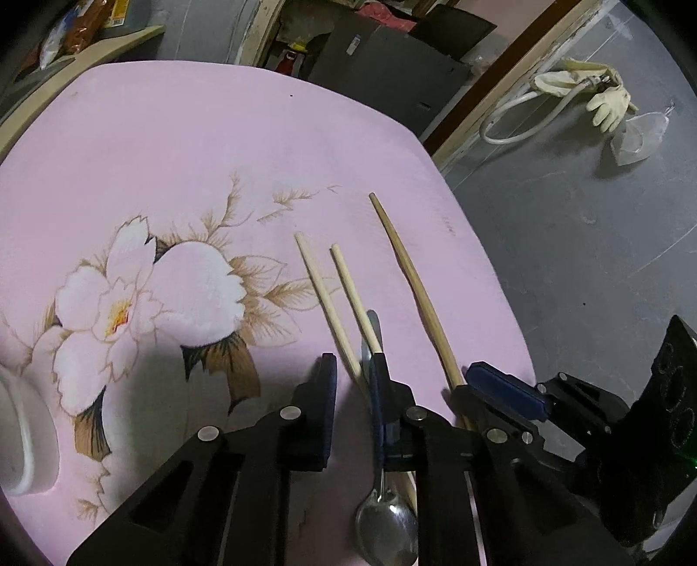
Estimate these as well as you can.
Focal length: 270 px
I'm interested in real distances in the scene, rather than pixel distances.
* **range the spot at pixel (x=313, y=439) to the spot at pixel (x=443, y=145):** 39.1in
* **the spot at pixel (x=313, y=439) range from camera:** 2.8in
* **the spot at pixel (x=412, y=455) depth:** 2.6in
